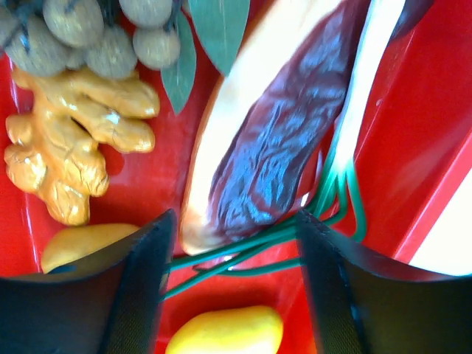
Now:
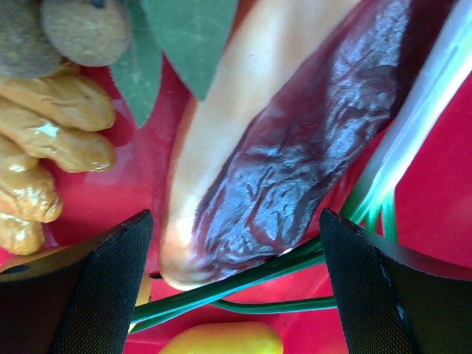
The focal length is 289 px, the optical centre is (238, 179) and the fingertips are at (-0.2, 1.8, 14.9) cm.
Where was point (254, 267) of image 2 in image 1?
[254, 235]
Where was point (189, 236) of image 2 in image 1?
[206, 203]
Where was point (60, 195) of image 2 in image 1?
[108, 175]
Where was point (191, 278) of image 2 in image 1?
[206, 242]
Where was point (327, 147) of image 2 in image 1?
[302, 126]
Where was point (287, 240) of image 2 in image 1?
[279, 205]
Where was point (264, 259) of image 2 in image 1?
[262, 227]
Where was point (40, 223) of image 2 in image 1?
[90, 198]
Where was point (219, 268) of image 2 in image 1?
[228, 234]
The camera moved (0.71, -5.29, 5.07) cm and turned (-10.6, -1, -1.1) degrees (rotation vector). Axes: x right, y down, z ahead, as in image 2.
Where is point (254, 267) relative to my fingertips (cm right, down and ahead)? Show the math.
Same point in image 1: (254, 235)
Lens distortion: small
Without the rotation = (254, 235) rotated by (10.6, 1, 1.1) degrees = (258, 181)
Shift in y = 181 - 267 = -86 px
Pixels from centre = 181 - 179 = 2 px
Depth = (focal length * move down - pixels from centre * move ahead) / shift = (289 * (-5.29) - 2 * 5.07) / (-86) = (-1528.81 - 10.14) / (-86) = -1538.95 / (-86) = 17.9 cm
Right of the camera = (x - centre x) * depth / focal length = (254 - 238) * 17.9 / 289 = 1.0 cm
Down from the camera = (y - centre y) * depth / focal length = (267 - 179) * 17.9 / 289 = 5.5 cm
Offset = (right, down, depth) - fingertips = (1.0, 5.5, 17.9) - (-0.2, 1.8, 14.9) = (1.2, 3.7, 3.0) cm
Would closing now pinch that exact spot? no
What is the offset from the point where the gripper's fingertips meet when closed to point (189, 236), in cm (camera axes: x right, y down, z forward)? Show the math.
Same point in image 1: (206, 203)
Lens distortion: small
Without the rotation = (206, 203) rotated by (10.6, 1, 1.1) degrees = (211, 149)
Shift in y = 149 - 236 = -87 px
Pixels from centre = 149 - 179 = -30 px
Depth = (focal length * move down - pixels from centre * move ahead) / shift = (289 * (-5.29) - (-30) * 5.07) / (-87) = (-1528.81 - (-152.1)) / (-87) = -1376.71 / (-87) = 15.8 cm
Right of the camera = (x - centre x) * depth / focal length = (189 - 238) * 15.8 / 289 = -2.7 cm
Down from the camera = (y - centre y) * depth / focal length = (236 - 179) * 15.8 / 289 = 3.1 cm
Offset = (right, down, depth) - fingertips = (-2.7, 3.1, 15.8) - (-0.2, 1.8, 14.9) = (-2.5, 1.3, 0.9) cm
Would closing now pinch that exact spot? maybe
